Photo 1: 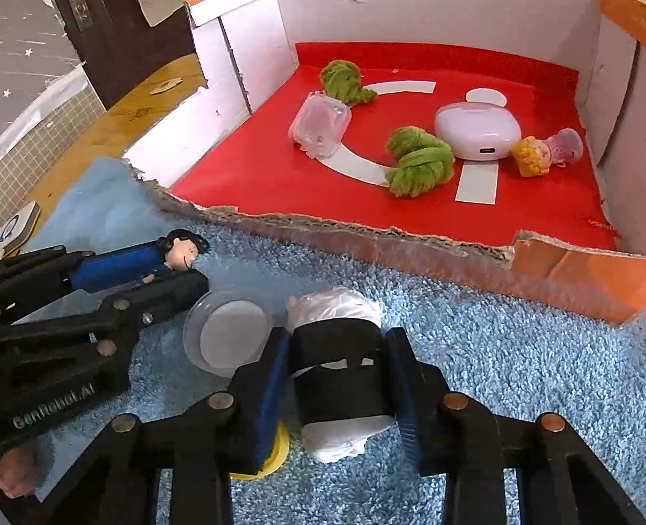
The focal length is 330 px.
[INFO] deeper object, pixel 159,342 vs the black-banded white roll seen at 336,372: pixel 159,342
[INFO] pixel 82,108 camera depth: 31.5 inches
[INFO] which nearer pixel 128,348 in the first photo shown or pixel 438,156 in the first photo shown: pixel 128,348 in the first photo shown
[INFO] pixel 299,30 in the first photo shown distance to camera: 9.9 inches
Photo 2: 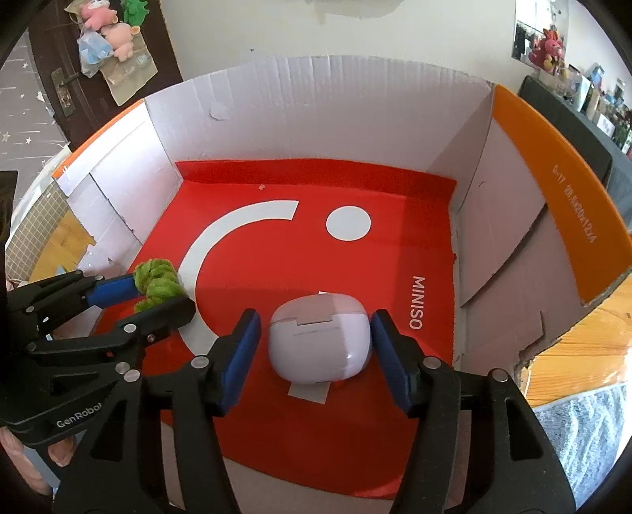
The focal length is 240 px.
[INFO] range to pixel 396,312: 5.2 inches
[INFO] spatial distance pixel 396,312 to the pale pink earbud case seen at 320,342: 2.2 inches
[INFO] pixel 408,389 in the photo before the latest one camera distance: 3.2 inches
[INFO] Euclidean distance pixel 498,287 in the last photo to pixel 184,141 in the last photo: 10.2 inches
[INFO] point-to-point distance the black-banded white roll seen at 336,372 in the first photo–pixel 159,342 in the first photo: 3.8 inches
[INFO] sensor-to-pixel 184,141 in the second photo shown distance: 7.3 inches
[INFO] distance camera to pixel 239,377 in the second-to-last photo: 3.5 inches
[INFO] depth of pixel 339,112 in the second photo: 5.6 inches
